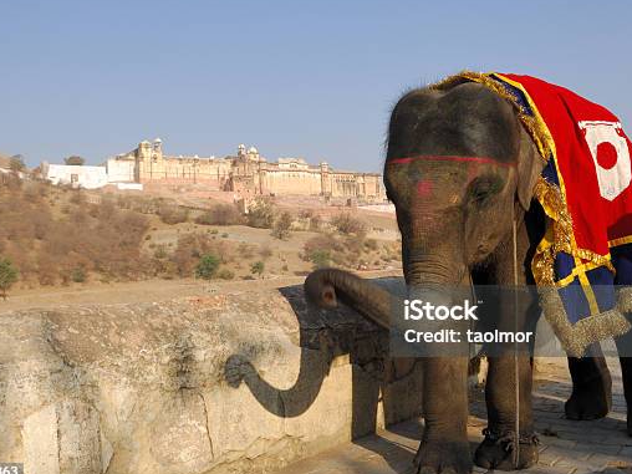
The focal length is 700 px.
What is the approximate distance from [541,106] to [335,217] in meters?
64.5

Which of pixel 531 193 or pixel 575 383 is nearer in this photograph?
pixel 531 193

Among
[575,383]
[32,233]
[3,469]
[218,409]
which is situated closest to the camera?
[3,469]

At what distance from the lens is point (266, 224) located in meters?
56.2

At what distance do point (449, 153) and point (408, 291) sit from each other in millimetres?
798

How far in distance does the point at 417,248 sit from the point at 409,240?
2.6 inches

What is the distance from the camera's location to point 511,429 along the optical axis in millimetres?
4122

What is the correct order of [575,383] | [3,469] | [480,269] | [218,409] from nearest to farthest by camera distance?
[3,469], [218,409], [480,269], [575,383]

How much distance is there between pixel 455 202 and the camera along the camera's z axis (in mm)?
3780

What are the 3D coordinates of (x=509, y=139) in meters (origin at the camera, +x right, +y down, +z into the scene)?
(1.13, -0.57, 4.05)

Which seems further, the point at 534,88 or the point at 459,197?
the point at 534,88

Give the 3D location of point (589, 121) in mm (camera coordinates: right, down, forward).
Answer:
(1860, -788, 4728)

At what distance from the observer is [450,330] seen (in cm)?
390

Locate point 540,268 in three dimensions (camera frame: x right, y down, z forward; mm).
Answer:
(1356, 188, 4194)

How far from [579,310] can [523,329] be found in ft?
1.18

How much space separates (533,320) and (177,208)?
54.0 m

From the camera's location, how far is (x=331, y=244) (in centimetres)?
4868

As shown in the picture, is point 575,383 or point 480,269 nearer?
point 480,269

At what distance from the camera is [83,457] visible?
3065 mm

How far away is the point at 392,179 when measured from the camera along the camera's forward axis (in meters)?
3.95

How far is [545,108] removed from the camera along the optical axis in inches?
177

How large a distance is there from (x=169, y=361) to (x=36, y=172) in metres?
68.9

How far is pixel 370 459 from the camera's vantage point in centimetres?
432
